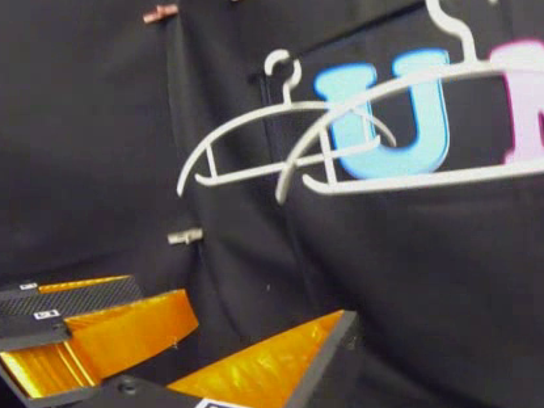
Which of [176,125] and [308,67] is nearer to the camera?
[308,67]

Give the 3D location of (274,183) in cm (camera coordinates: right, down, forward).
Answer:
(0.7, -6.0, 108.8)

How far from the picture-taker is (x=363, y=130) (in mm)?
895

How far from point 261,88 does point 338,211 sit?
38.4 cm

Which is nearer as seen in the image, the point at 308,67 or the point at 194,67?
the point at 308,67

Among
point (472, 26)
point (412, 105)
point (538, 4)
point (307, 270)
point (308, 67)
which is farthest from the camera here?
point (307, 270)

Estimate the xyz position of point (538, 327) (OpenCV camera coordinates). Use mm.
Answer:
(556, 351, 779)

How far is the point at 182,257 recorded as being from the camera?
1179 mm

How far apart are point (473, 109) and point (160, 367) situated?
1.138 meters

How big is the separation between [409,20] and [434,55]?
0.354ft

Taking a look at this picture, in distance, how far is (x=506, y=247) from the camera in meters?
0.771

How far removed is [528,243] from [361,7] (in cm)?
69.3

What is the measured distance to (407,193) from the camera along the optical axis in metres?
0.880

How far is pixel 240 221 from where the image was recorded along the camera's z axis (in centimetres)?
114.8

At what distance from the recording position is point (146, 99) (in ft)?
3.659

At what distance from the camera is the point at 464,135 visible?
76.2 cm

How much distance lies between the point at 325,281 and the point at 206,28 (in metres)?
0.825

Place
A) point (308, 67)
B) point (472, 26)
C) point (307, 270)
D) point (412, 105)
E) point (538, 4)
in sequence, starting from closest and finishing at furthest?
point (538, 4), point (472, 26), point (412, 105), point (308, 67), point (307, 270)

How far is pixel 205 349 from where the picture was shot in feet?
3.865

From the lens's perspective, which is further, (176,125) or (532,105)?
(176,125)

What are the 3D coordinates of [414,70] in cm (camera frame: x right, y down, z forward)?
(28.8, -31.5, 78.9)

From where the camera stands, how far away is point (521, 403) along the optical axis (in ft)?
2.860

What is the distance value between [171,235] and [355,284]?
1.716ft
